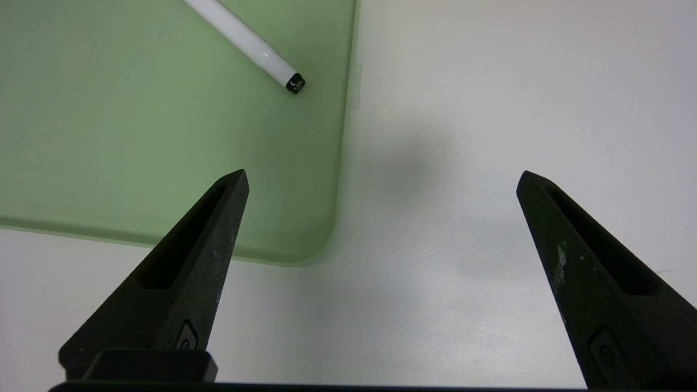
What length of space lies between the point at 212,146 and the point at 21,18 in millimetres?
193

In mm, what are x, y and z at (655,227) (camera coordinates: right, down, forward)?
(187, 18, 215)

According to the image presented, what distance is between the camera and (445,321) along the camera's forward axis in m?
0.23

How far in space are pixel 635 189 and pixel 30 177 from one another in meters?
0.43

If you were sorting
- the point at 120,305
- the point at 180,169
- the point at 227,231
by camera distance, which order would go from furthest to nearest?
the point at 180,169, the point at 227,231, the point at 120,305

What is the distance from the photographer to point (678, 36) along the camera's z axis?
0.21 meters

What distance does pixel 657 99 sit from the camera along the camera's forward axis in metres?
0.22

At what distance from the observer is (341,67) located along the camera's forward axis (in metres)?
0.24

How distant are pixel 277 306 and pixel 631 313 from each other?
21.8cm

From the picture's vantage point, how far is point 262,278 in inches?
9.86

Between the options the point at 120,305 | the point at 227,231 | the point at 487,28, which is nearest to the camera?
the point at 120,305

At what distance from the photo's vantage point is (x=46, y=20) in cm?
27.5

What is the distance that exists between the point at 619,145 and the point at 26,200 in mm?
429

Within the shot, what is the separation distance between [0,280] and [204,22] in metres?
0.26

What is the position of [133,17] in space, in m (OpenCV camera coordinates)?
(-0.164, -0.136, 0.264)

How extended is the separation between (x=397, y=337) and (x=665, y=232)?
178mm

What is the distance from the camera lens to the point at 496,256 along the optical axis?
0.23m

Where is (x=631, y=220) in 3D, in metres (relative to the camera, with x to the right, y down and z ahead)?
(0.173, 0.014, 0.217)

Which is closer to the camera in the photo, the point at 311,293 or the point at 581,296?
the point at 581,296

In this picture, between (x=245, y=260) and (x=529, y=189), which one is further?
(x=245, y=260)

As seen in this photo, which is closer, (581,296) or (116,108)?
(581,296)

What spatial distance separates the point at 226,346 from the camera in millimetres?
254

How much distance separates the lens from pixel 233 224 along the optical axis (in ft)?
0.34
